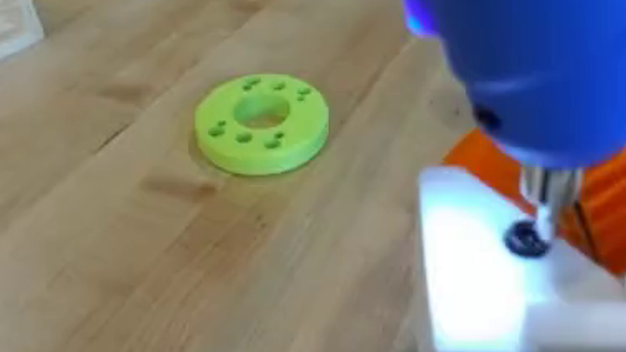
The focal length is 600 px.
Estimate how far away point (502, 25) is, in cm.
7.9
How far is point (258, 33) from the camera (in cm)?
51.4
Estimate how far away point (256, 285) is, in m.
0.321
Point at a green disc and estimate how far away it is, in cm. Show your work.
Position in the image: (261, 118)
Edges: (195, 124), (327, 124)
Apparent size = 327 − 195 = 132 px
Actual size ≈ 8.5 cm
Distance = focal length × actual size / apparent size = 600 × 8.5 / 132 = 38.6 cm
